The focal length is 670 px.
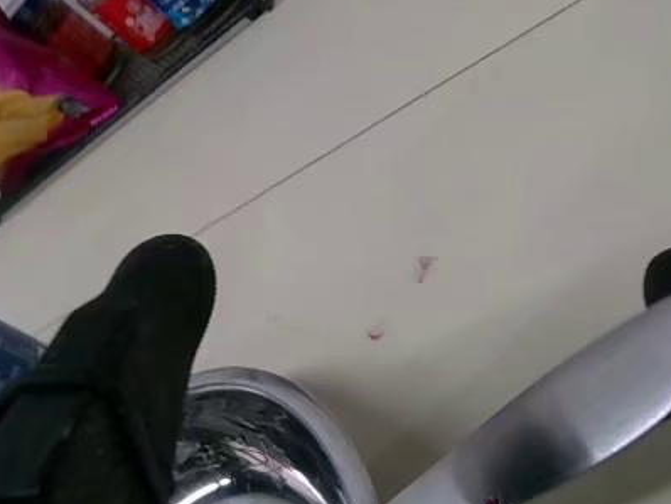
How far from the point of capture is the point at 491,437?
94 mm

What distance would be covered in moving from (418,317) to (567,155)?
5.7 centimetres

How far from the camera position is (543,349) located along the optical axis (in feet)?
0.460

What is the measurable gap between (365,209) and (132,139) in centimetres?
25.1

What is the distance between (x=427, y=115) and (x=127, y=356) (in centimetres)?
16.8

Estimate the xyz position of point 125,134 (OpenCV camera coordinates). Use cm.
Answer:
(-13.5, -7.7, 43.1)

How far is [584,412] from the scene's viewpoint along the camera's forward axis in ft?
0.275

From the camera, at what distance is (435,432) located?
14.6 centimetres

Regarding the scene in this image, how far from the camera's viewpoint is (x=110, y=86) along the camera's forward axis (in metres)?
0.516

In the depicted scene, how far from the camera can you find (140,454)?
7.8 centimetres

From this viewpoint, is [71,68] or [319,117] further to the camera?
[71,68]

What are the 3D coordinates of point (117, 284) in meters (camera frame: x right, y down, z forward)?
(-0.029, 0.004, 0.090)

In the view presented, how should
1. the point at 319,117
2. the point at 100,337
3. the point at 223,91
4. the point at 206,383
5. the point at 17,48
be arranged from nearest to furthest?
the point at 100,337, the point at 206,383, the point at 319,117, the point at 223,91, the point at 17,48

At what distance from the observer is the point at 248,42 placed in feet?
1.247

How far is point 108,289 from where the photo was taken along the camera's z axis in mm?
90

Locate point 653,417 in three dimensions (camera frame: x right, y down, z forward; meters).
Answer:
(0.036, 0.019, 0.074)

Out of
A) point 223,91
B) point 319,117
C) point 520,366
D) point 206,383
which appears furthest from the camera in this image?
point 223,91

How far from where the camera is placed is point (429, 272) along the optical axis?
0.178 meters

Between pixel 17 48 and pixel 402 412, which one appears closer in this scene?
pixel 402 412

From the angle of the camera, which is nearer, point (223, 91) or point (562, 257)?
point (562, 257)

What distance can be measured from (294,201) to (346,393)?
0.097 meters

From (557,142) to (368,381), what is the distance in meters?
0.081

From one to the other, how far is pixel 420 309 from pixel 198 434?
67 mm
